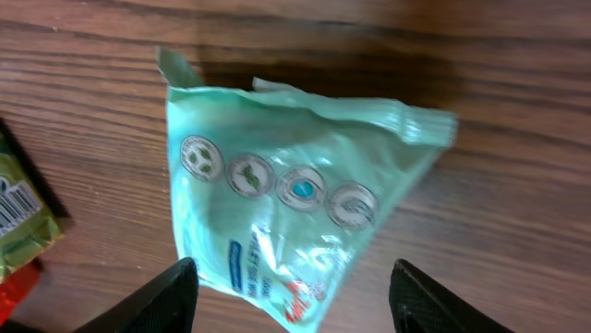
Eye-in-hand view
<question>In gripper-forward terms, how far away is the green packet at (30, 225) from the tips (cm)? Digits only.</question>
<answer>6.0</answer>
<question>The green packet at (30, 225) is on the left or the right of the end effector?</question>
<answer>left</answer>
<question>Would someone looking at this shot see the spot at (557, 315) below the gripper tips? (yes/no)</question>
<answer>Yes</answer>
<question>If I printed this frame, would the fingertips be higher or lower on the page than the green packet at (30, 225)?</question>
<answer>Lower</answer>
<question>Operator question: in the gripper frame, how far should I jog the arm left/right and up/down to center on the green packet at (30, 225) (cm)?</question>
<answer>left by 14.3, down by 2.5</answer>
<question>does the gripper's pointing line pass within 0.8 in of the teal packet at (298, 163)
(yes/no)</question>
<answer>No</answer>
